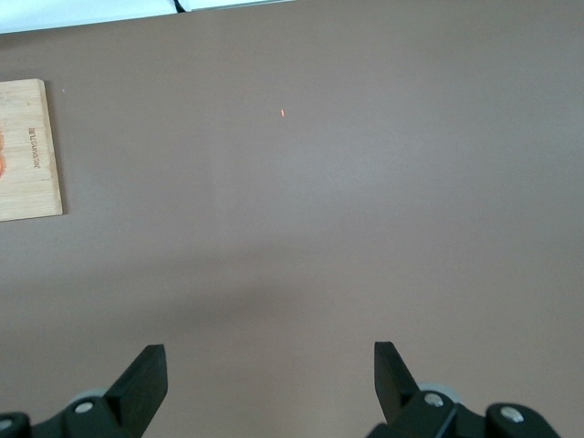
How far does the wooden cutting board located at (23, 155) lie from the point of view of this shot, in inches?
That's 23.8 inches.

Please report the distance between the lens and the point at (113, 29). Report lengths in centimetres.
About 61.3 centimetres.

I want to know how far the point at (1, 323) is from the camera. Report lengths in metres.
About 0.643 metres.

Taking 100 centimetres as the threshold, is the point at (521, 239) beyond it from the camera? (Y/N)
N

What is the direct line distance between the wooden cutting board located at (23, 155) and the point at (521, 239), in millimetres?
~890 millimetres

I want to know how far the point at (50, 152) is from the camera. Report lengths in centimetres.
The camera is 61.2 centimetres from the point at (50, 152).

